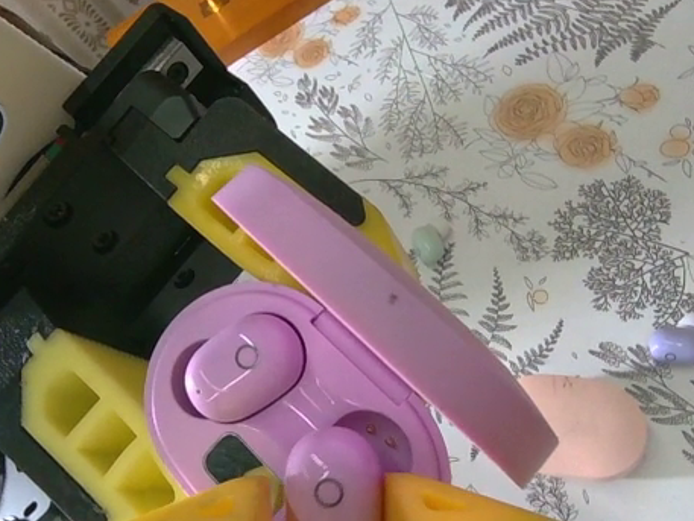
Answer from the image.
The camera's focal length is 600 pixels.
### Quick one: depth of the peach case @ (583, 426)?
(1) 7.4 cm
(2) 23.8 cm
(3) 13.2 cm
2

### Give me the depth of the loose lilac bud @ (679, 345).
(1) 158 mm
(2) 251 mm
2

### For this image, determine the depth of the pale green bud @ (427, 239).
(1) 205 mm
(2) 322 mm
2

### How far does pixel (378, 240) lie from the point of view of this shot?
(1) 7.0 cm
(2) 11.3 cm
2

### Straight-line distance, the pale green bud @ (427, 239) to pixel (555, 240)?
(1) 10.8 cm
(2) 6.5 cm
2

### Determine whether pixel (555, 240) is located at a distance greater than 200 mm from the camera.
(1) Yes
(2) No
1

